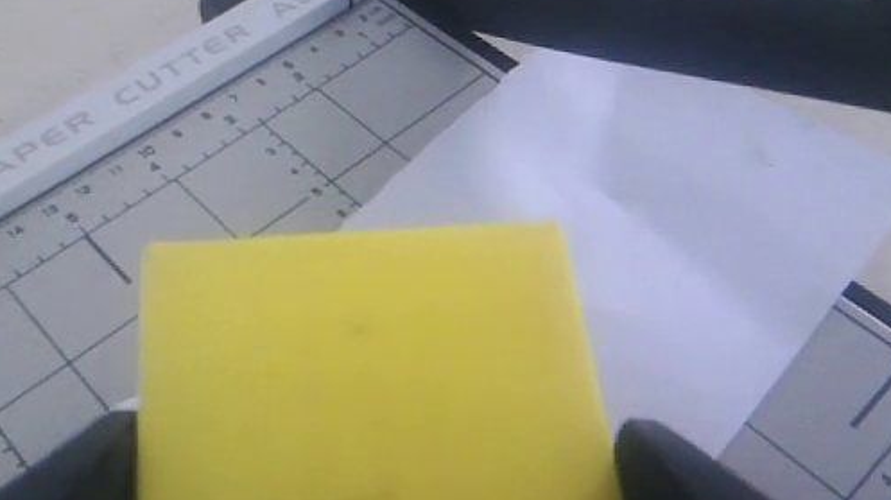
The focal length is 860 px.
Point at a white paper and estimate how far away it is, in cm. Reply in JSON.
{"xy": [721, 217], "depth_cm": 21.3}
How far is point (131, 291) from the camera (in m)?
0.217
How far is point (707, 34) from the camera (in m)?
0.200
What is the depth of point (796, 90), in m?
0.190
